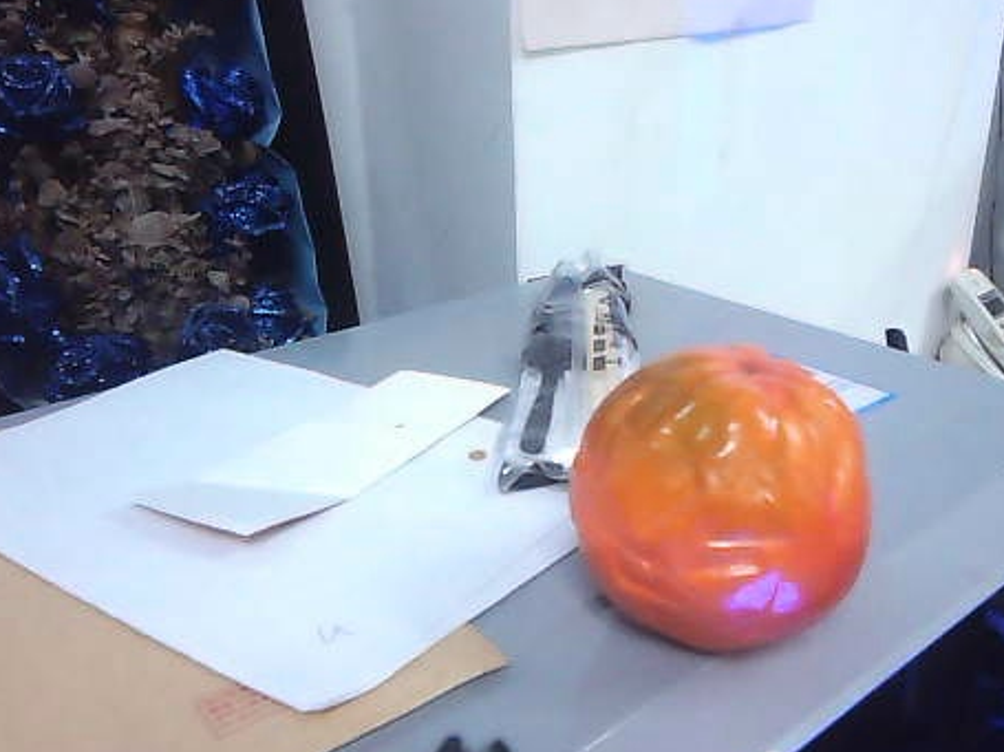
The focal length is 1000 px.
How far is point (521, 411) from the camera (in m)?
0.390
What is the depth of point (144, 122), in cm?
57.3
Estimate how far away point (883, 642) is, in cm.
27.1
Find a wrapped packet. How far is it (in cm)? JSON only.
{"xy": [565, 364], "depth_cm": 42.5}
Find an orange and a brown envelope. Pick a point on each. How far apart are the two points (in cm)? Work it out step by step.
Orange: pixel (720, 497), depth ≈ 23.1 cm
Brown envelope: pixel (27, 708), depth ≈ 23.9 cm
Offset in the image plane ≈ 17.1 cm
Depth offset = 23.9 − 23.1 = 0.8 cm
Total distance = √(offset in the image plane² + depth offset²) = √(17.1² + 0.8²) = 17.1 cm
